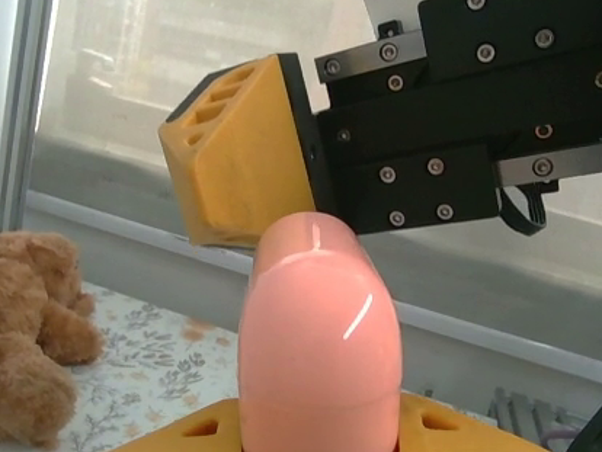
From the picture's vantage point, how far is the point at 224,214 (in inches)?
5.03

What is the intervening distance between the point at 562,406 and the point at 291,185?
2.419 feet

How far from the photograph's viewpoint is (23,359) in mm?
461

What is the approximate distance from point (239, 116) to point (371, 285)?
0.081 metres

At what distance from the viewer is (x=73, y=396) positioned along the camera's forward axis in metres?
0.457

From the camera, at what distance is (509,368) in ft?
2.547

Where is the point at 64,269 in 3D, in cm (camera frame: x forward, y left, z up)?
(62.0, 25.5, -4.7)

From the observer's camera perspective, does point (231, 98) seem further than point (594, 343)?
No

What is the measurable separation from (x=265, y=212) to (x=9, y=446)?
0.410 meters

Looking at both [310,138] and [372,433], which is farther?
[310,138]

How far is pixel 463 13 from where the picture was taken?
159mm

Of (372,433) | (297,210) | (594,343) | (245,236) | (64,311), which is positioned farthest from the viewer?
(594,343)

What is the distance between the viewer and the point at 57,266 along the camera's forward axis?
61.2 centimetres

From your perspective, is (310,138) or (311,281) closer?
(311,281)

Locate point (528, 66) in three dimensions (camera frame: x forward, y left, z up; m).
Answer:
(0.159, -0.064, 0.045)

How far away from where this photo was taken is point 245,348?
0.229 ft

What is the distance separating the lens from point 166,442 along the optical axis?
74 millimetres

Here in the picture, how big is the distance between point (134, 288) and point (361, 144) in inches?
30.12

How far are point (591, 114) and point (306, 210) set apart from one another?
0.276ft

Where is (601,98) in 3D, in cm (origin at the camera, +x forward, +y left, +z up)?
(15.5, -8.3, 3.5)

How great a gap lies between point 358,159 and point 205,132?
0.227 ft

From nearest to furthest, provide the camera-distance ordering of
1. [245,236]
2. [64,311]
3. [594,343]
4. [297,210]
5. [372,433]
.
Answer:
[372,433]
[245,236]
[297,210]
[64,311]
[594,343]

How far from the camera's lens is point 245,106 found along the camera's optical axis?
0.472ft
